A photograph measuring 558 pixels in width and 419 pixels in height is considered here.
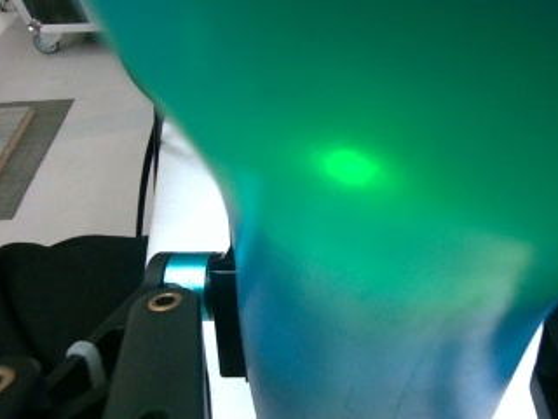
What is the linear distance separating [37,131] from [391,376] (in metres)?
1.644

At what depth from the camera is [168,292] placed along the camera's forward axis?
75mm

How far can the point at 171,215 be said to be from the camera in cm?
24.8

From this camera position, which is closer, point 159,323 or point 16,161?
point 159,323

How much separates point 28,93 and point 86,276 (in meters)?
1.593

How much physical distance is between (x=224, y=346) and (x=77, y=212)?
1.206m

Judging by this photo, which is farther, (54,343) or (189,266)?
(54,343)

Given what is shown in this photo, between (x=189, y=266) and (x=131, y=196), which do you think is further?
(x=131, y=196)

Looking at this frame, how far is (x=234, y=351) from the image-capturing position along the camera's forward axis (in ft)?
0.294

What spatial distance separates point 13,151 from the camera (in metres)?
1.355

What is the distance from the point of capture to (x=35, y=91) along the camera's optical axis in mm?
1606

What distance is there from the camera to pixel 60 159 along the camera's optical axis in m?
1.314

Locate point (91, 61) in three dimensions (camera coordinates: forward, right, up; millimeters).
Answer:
(1749, -827, 655)

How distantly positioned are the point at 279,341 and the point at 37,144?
61.73 inches

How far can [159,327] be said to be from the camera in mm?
65

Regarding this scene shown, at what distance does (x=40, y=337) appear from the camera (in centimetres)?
30.2

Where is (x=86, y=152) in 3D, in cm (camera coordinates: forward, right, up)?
(132.9, -64.3, 19.1)

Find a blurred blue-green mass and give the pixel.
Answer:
(396,217)
